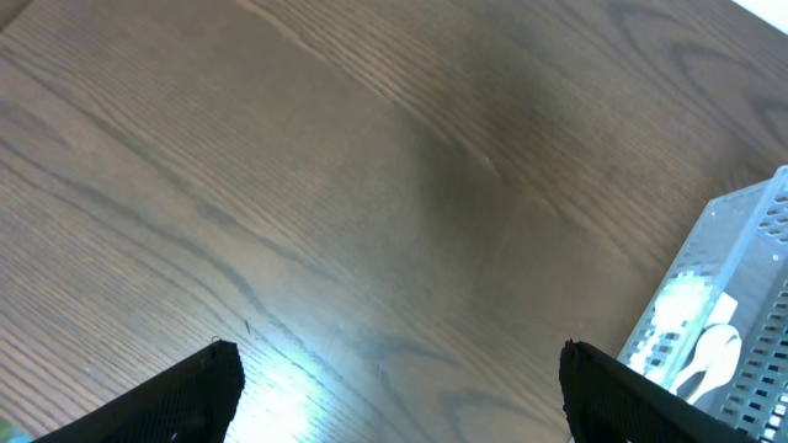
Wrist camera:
In the wrist camera view, aligning the jaws with the white spoon at (720,371) takes a move of 31 cm to the right and 23 cm down.
From where the picture was taken, the white spoon at (720,371) is about 38 cm away.
